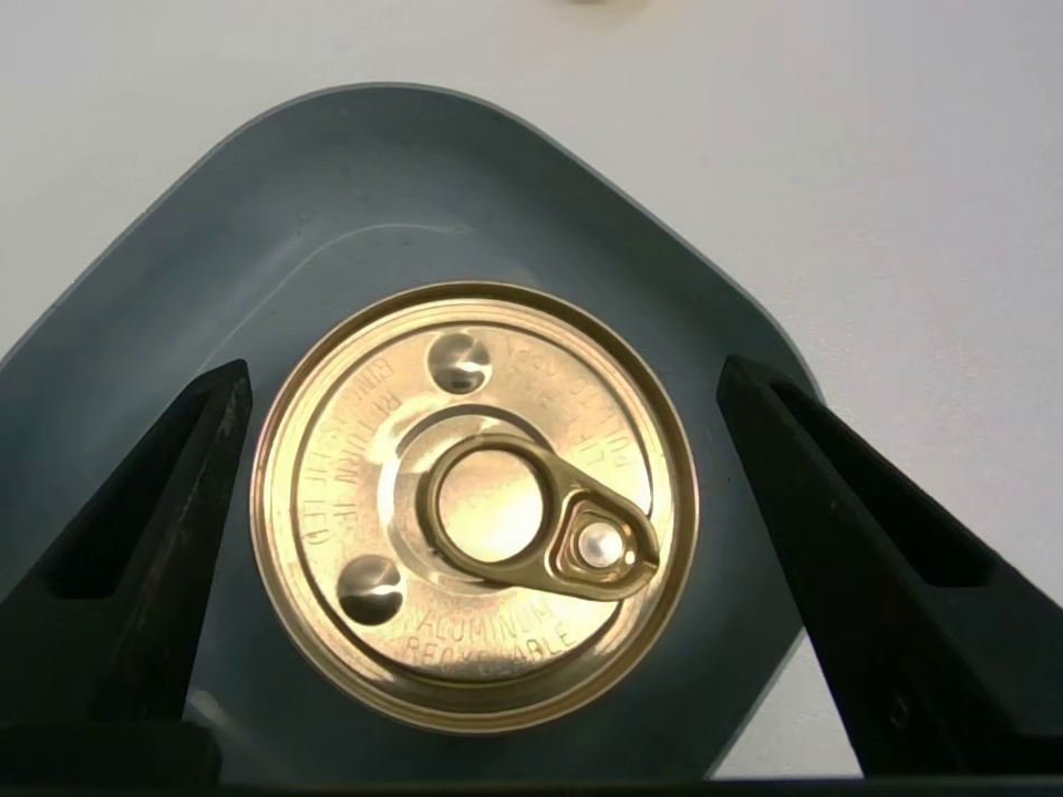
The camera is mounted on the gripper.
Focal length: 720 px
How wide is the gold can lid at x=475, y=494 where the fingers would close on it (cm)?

around 7.0 cm

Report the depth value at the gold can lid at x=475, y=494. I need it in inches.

around 4.4 in

